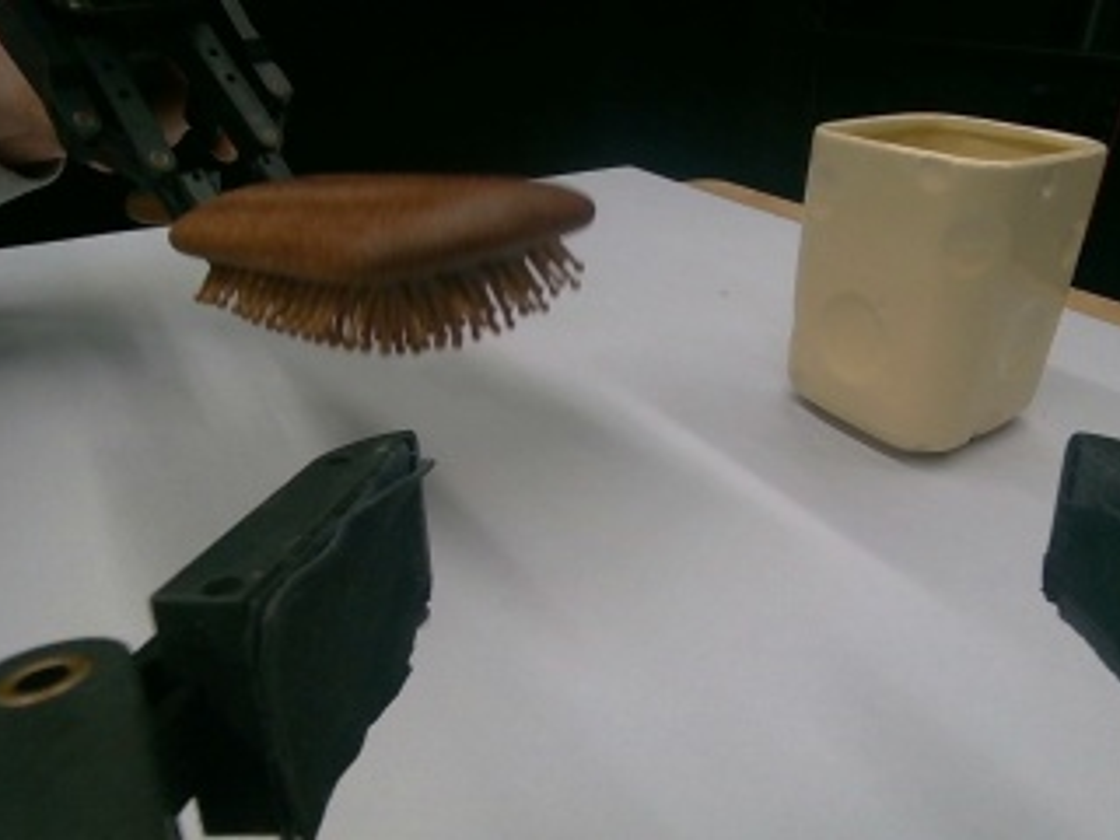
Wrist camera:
Looking at the cup @ x=946, y=197 and the wooden hairbrush @ x=390, y=264, what sits nearer the lens is the wooden hairbrush.
The estimated width of the cup @ x=946, y=197 is 3.8 inches.
The direct distance between the wooden hairbrush @ x=390, y=264 and the cup @ x=946, y=197 works out to 6.5 inches.
